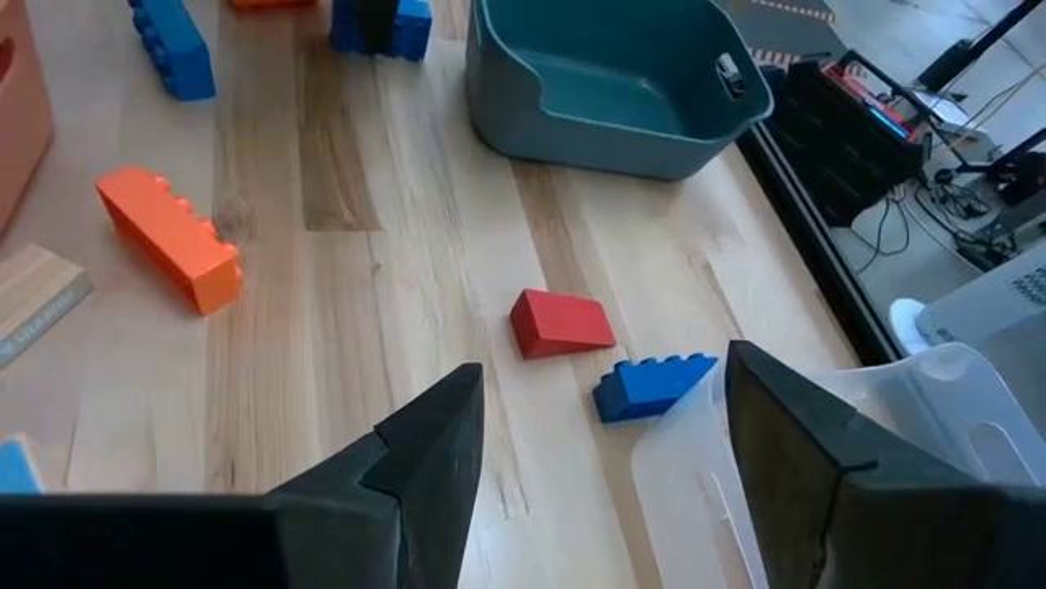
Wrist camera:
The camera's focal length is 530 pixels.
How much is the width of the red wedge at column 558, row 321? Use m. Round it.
Approx. 0.03 m.

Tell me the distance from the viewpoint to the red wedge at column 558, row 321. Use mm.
Approx. 283 mm.

